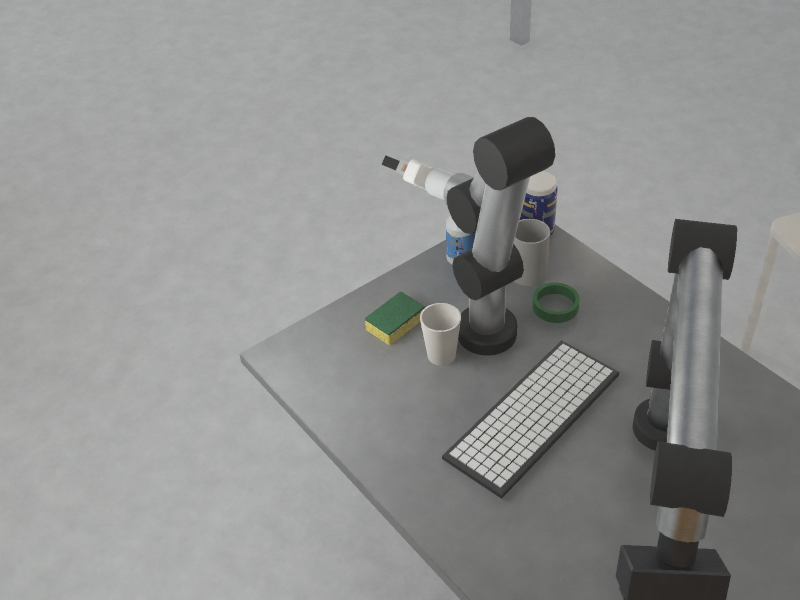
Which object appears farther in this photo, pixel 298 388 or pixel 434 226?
pixel 434 226

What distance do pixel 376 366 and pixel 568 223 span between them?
5.217ft

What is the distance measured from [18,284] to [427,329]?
1.91m

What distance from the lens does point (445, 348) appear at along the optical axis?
185.3 centimetres

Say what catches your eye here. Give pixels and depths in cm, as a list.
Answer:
- keyboard [530, 418]: 176.9 cm

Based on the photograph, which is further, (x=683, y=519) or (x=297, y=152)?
(x=297, y=152)

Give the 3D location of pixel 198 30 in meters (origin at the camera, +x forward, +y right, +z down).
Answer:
(4.412, -0.896, -1.198)

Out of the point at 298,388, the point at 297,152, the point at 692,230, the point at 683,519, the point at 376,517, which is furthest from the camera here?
the point at 297,152

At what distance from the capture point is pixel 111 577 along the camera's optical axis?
2.43 metres

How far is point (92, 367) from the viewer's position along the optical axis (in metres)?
2.94

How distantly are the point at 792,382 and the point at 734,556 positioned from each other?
1341mm

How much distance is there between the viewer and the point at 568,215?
334.8 cm

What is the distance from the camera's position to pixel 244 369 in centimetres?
290.7

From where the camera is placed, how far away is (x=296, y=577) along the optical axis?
240.1cm

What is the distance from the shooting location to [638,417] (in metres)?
1.73

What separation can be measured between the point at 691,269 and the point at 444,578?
62.3 cm

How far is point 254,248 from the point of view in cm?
330.3

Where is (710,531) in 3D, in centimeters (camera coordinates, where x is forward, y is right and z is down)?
(160.2, 50.1, 37.4)
